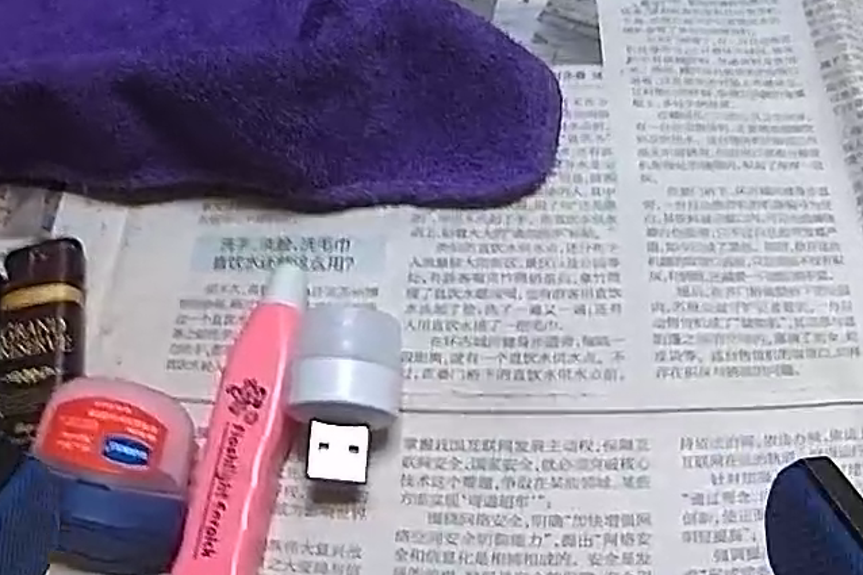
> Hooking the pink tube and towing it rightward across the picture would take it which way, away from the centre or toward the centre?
Toward the centre
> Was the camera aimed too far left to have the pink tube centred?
No
